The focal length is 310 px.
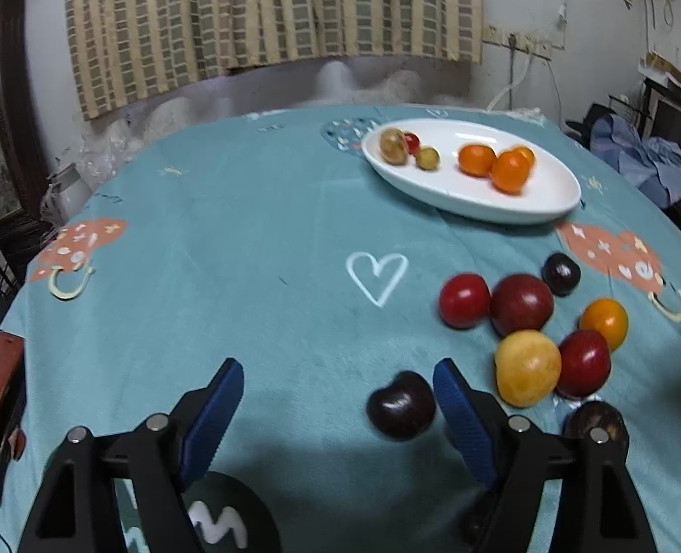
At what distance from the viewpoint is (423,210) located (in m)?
0.26

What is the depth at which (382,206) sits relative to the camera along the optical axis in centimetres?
27.2

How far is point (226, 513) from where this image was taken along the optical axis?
0.10 m

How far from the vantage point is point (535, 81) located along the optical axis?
852 millimetres

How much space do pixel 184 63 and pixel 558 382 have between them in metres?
1.09

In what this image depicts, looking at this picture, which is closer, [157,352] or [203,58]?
[157,352]

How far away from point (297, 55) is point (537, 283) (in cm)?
91.2

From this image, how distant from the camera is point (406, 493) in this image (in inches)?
4.29

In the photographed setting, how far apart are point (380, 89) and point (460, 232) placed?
930mm

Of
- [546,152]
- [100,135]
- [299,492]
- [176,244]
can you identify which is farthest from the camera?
[100,135]

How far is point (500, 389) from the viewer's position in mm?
131

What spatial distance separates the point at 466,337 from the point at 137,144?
4.272 feet

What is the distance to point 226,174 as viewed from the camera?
1.116 ft

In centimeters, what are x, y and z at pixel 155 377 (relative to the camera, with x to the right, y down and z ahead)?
(-11.2, 6.1, 15.3)

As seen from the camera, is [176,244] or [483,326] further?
[176,244]

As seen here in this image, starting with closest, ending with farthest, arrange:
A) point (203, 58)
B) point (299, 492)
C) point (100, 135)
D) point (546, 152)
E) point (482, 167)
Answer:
point (299, 492) → point (482, 167) → point (546, 152) → point (203, 58) → point (100, 135)

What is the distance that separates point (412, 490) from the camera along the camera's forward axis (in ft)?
0.36

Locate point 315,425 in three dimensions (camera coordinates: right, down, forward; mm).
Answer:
(-12, 73, 137)

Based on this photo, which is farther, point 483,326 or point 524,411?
point 483,326

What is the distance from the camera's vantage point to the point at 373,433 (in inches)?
5.22

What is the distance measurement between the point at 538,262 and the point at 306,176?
24.7cm

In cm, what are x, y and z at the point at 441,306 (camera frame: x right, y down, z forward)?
(5.8, 1.7, 17.0)

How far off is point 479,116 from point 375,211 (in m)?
0.44
